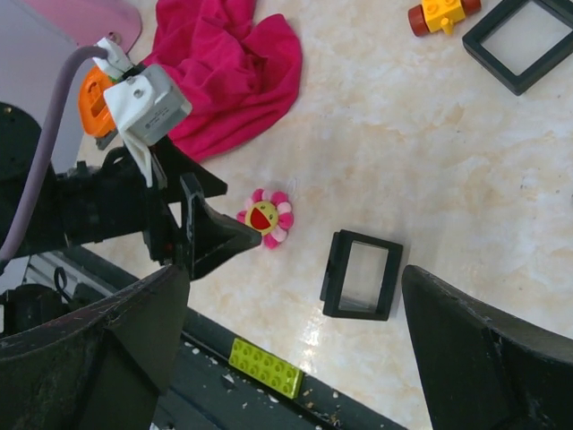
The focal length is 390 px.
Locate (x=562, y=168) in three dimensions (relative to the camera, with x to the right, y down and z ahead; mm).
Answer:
(214, -36, 289)

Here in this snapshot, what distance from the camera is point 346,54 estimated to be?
0.427m

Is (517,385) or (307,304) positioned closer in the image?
(517,385)

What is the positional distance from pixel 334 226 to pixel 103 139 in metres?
0.489

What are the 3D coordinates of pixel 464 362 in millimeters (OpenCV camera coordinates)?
(42, 35, 90)

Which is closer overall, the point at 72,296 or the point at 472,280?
the point at 472,280

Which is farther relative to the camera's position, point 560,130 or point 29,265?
point 29,265

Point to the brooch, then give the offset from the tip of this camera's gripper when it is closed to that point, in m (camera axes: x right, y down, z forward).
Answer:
(265, 217), offset (-0.025, -0.019, 0.278)

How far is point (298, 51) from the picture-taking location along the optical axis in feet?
1.505

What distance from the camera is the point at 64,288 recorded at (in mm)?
678

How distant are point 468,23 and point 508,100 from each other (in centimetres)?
8.8

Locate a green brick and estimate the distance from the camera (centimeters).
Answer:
(267, 366), 42.1 centimeters

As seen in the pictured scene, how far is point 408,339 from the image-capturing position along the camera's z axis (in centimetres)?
33.5

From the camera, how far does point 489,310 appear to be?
95 mm

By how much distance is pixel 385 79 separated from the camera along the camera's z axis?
393 mm

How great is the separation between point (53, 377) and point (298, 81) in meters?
0.431

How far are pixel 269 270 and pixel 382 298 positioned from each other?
14.3 cm

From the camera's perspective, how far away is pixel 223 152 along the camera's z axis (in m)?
0.515

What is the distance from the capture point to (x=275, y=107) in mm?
454
